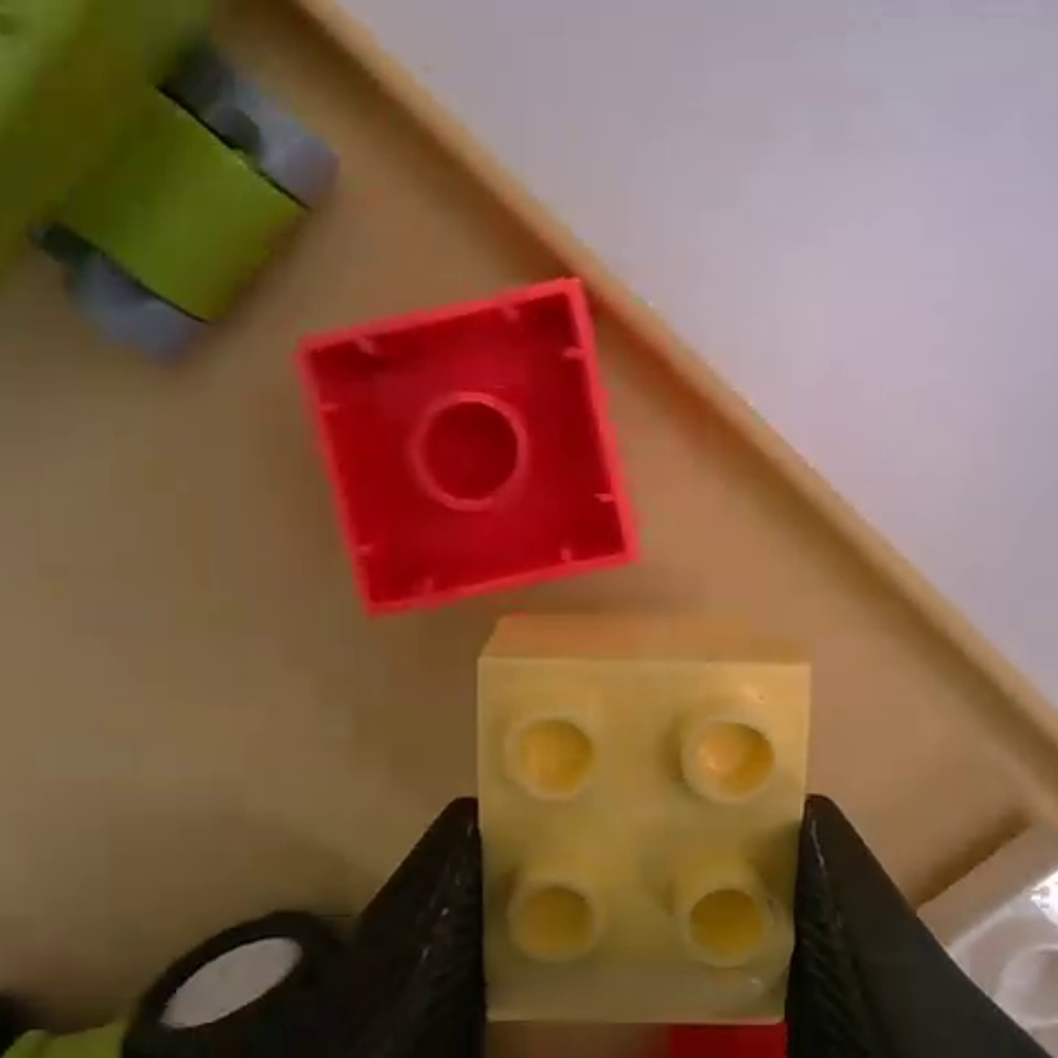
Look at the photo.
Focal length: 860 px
The breadth of the red block seen at (459, 417) is about 3.1 centimeters.
The distance separating the pale yellow two-by-two block seen at (640, 739) and the red block seen at (459, 417) is roughly 4.3 centimeters.
The red block seen at (459, 417) has a depth from the camera of 10.1 centimeters.
